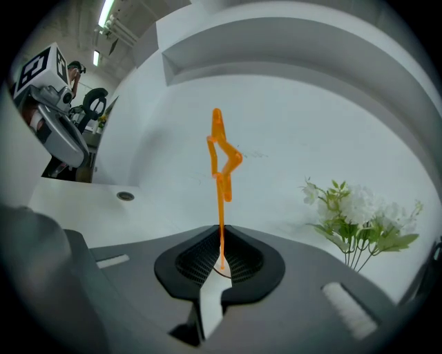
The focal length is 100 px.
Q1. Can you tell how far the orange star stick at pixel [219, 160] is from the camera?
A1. That's 27.3 cm.

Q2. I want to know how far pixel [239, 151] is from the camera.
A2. 25.5 cm, roughly.

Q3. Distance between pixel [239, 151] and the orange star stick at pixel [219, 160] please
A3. 5.5 cm or so.

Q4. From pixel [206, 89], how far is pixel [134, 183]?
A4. Best guess: 54.0 cm.

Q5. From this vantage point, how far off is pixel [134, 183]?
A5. It's about 43.4 cm away.

